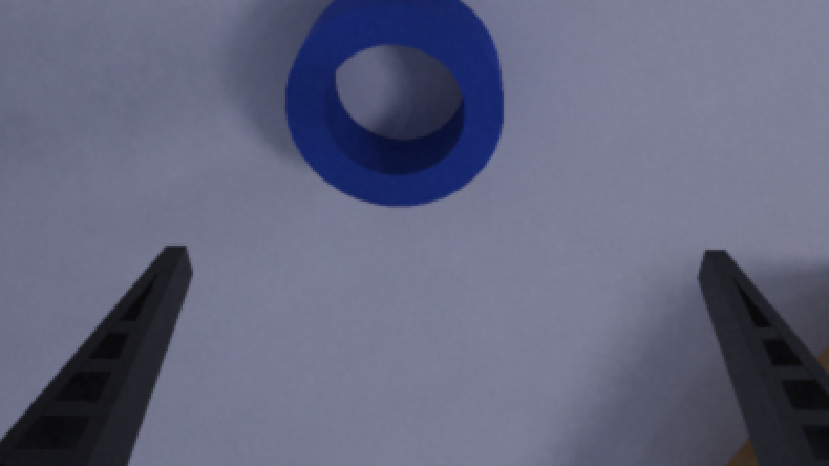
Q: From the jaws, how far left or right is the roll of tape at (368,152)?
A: Left by 0.019 m
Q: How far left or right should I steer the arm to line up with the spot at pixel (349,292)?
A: Left by 0.027 m
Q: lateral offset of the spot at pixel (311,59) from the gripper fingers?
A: Left by 0.029 m
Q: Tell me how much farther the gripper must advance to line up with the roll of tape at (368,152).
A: 0.070 m
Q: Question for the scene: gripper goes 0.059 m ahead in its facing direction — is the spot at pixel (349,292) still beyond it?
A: Yes
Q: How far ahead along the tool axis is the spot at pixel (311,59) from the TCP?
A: 0.065 m
